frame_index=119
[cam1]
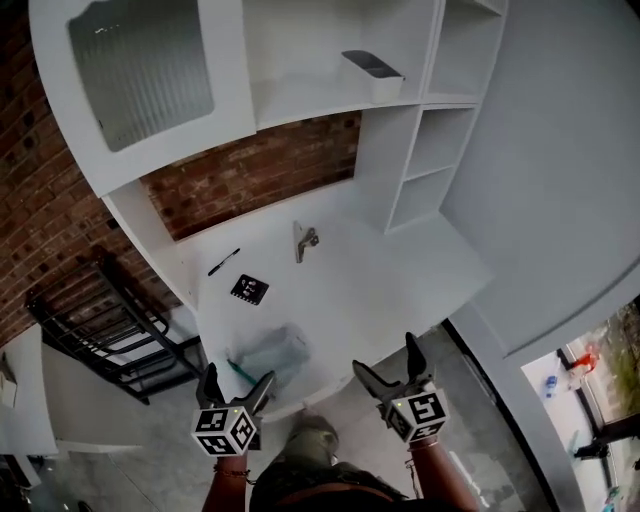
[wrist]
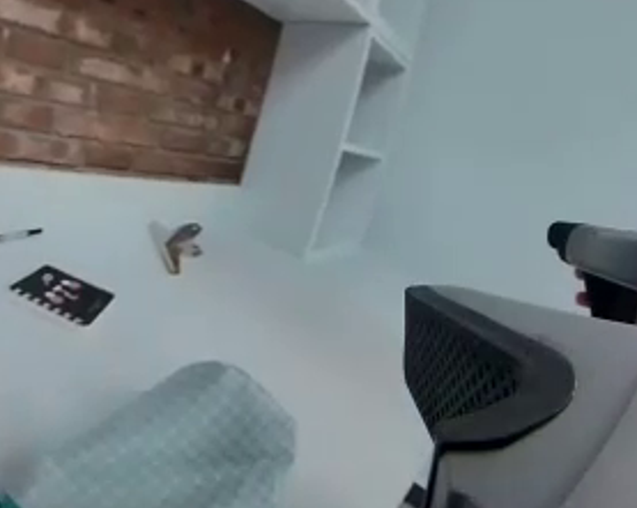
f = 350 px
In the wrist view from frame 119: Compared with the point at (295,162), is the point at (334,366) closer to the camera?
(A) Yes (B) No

A

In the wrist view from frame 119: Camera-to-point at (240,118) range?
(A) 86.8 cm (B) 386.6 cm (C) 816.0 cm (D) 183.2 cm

A

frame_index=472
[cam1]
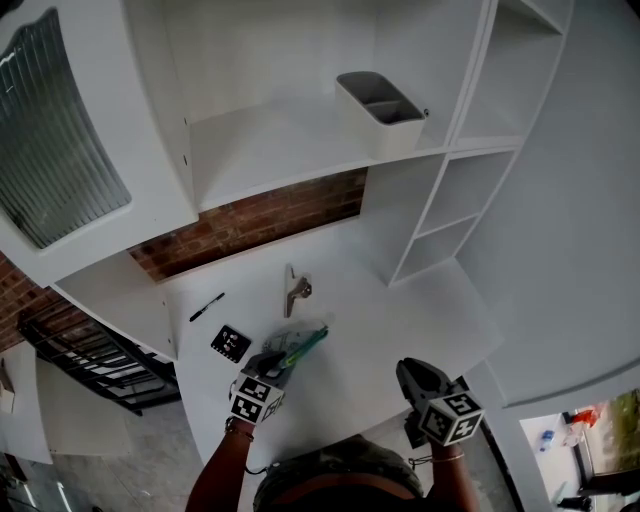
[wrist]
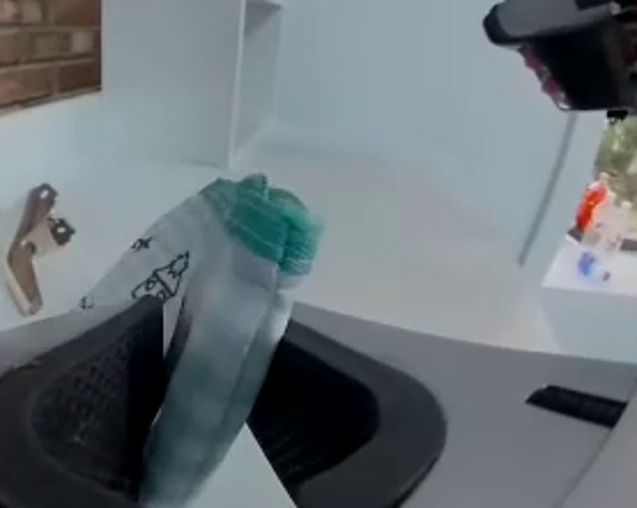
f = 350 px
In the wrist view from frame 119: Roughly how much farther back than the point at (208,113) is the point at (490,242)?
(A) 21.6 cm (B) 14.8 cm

A

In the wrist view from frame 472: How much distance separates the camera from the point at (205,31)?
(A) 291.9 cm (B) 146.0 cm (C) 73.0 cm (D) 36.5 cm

D

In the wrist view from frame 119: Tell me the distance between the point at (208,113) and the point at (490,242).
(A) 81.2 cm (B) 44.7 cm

A

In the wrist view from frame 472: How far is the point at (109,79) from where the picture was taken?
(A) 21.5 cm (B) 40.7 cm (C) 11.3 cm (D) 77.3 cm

B

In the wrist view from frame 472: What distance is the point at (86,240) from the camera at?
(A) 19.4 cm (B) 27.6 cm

B

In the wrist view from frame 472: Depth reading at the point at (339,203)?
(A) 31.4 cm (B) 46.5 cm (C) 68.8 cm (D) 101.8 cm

B

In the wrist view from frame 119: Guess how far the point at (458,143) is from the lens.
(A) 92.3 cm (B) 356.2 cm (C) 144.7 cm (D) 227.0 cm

A

